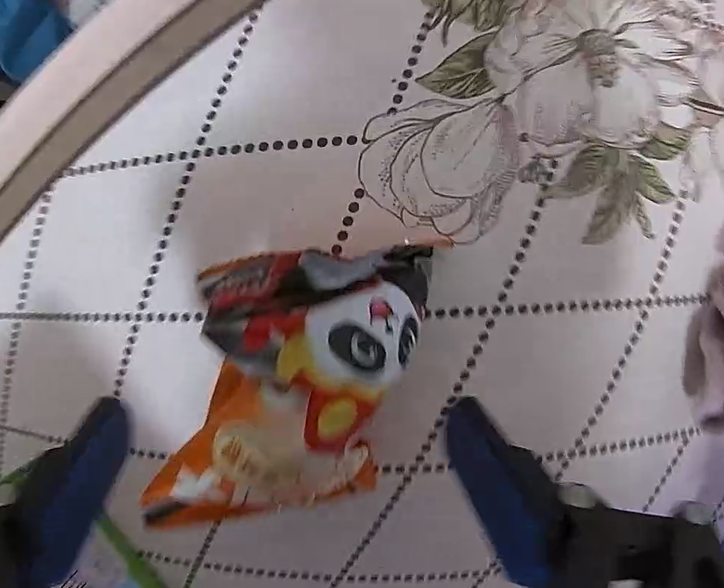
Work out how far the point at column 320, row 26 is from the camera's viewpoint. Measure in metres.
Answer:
0.136 m.
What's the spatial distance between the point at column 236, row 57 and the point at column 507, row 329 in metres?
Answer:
0.130 m.
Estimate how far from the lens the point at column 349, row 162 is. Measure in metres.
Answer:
0.143 m.
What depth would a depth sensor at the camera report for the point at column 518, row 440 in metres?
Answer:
0.156 m.
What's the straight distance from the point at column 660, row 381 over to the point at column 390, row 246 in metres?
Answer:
0.121 m.
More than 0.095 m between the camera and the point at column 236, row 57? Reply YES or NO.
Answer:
YES.
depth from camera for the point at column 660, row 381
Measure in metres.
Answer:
0.152 m.
